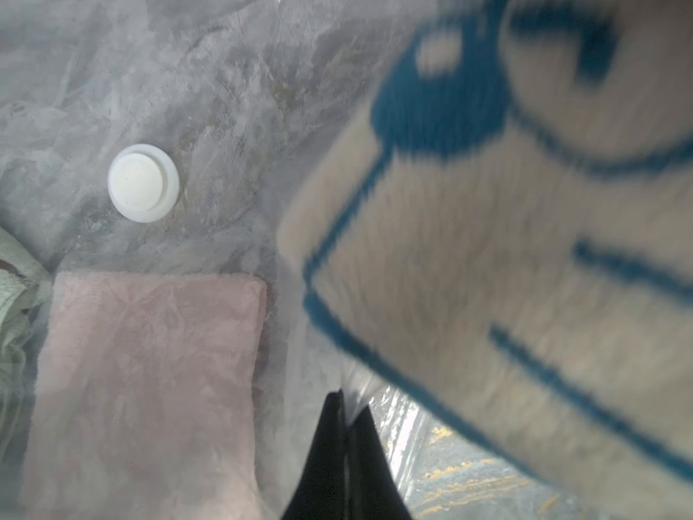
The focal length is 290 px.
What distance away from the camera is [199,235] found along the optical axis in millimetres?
217

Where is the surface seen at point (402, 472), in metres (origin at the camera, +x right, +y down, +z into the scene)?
(0.035, 0.124, 0.186)

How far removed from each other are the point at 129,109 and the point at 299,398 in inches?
9.79

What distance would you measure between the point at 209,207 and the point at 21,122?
0.205 metres

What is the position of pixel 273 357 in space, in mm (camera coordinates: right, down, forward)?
(-50, 62, 204)

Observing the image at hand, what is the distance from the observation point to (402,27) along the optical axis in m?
0.188

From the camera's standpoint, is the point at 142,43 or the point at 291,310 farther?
the point at 142,43

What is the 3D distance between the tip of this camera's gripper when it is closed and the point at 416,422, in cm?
10.8

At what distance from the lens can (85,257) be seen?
0.238 m

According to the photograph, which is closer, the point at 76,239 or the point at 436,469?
the point at 436,469

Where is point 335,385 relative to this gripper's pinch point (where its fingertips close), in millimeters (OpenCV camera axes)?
(-8, 31, 98)

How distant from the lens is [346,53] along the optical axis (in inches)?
7.71

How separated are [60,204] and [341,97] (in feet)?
0.817

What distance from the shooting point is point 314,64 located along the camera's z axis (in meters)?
0.200

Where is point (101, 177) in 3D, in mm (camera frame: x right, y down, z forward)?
(-199, -63, 236)

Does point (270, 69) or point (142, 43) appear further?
point (142, 43)

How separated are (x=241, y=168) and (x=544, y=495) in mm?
270

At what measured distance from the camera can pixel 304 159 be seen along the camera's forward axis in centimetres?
20.1

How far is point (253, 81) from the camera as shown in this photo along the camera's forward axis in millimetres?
210

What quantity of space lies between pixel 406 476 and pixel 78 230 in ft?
0.992

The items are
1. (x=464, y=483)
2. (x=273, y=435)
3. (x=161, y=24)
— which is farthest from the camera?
(x=161, y=24)

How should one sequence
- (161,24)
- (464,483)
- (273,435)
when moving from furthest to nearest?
(161,24) > (273,435) > (464,483)

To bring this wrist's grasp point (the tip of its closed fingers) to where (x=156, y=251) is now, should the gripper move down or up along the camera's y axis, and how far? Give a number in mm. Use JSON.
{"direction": "up", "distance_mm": 53}

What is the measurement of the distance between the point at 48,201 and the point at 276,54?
0.742ft

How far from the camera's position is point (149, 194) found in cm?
22.6

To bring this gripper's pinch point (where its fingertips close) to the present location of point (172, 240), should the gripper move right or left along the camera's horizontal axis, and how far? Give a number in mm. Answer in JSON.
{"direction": "left", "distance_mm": 133}

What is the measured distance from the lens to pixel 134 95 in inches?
9.08
